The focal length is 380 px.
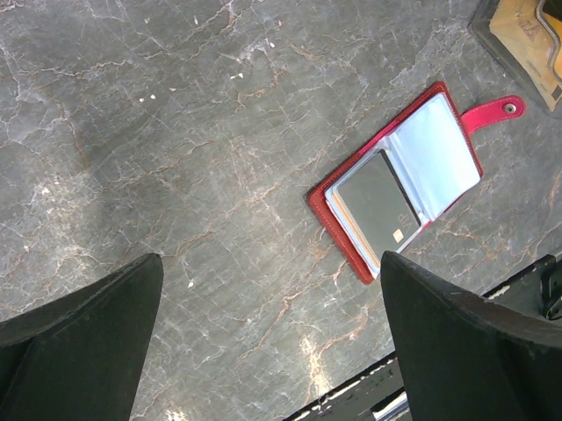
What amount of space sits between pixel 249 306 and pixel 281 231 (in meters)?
0.07

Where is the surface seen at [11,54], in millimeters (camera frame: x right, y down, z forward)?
(-149, -86, 206)

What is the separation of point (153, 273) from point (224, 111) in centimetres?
15.4

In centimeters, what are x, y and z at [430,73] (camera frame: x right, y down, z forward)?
(12.7, -11.6, 32.2)

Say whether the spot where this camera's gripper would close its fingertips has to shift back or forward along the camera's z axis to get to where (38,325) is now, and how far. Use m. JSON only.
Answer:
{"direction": "back", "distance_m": 0.071}

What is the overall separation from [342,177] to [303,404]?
0.21 meters

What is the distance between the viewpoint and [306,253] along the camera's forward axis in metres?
0.31

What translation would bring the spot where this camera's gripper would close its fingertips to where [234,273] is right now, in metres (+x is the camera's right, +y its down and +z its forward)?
(-0.031, 0.029, 0.139)

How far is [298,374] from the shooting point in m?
0.33

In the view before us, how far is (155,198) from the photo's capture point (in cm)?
25.4

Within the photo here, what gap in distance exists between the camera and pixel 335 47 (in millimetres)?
283

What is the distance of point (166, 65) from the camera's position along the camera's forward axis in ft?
0.79

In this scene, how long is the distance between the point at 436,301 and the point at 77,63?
22.9 centimetres

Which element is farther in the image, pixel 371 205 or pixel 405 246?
pixel 405 246

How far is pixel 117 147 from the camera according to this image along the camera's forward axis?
0.779 feet

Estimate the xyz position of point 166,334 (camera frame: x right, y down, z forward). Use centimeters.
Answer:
(-8.4, 9.1, 27.6)

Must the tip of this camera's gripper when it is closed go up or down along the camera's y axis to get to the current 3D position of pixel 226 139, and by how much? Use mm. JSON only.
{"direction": "up", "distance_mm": 69}

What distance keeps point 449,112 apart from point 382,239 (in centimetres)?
12.1

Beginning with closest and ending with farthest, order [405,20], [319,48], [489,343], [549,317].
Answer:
1. [489,343]
2. [319,48]
3. [405,20]
4. [549,317]

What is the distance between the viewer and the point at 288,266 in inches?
12.04

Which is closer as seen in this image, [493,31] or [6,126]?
[6,126]

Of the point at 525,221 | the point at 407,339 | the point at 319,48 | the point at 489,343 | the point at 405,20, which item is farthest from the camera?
the point at 525,221

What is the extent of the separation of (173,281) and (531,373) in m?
0.24

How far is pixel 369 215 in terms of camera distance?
0.32 m

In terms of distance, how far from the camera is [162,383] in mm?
283

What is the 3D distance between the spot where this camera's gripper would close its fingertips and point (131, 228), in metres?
0.14

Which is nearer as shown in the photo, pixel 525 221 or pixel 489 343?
pixel 489 343
